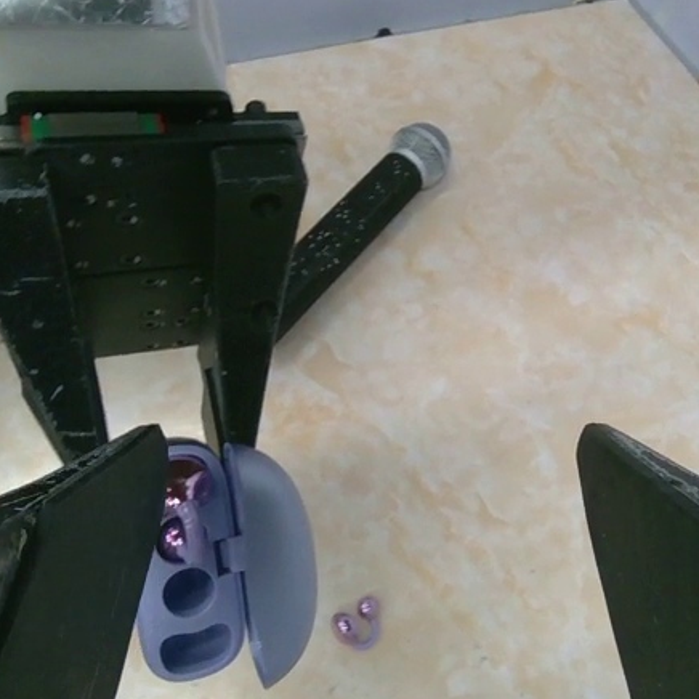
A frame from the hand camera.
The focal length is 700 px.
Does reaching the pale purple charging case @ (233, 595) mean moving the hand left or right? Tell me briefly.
With the gripper as reference, the pale purple charging case @ (233, 595) sits to the left.

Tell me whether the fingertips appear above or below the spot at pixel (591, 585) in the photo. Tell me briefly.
The fingertips appear above the spot at pixel (591, 585) in the photo.

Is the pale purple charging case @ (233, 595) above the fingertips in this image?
No.

